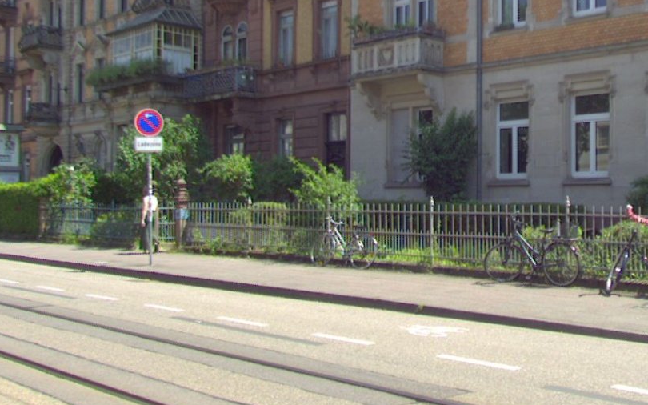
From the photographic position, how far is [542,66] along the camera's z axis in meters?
20.0

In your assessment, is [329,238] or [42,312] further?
[329,238]

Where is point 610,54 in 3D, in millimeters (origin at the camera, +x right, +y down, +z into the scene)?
(6917, -3468, 18358)

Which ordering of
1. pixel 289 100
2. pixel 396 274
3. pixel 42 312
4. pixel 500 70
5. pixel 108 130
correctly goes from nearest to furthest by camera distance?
pixel 42 312 < pixel 396 274 < pixel 500 70 < pixel 289 100 < pixel 108 130

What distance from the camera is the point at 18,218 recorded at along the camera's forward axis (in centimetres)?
3025

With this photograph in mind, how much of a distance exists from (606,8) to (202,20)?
18.5 metres

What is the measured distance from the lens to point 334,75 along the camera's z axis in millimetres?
26440

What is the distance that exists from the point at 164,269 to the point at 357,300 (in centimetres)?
636

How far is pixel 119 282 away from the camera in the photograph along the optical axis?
16.3 m

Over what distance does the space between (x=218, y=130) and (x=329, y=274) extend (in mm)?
17842

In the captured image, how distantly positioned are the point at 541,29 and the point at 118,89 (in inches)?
753

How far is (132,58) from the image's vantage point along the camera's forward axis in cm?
3153

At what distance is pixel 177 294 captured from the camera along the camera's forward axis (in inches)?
531

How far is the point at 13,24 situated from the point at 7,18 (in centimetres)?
40

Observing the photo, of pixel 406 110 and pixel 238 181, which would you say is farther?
pixel 406 110

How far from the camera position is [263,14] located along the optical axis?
97.0 ft

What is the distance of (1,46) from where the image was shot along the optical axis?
49505 mm

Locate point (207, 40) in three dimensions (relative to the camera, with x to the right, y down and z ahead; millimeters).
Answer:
(-4447, -6190, 32374)

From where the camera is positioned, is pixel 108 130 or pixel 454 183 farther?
pixel 108 130

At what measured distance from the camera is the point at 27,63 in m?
44.2

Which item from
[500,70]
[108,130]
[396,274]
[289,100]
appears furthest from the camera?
[108,130]

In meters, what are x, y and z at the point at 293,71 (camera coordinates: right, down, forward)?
(-0.98, -4.44, 28.23)

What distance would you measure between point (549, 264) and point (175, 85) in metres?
22.2
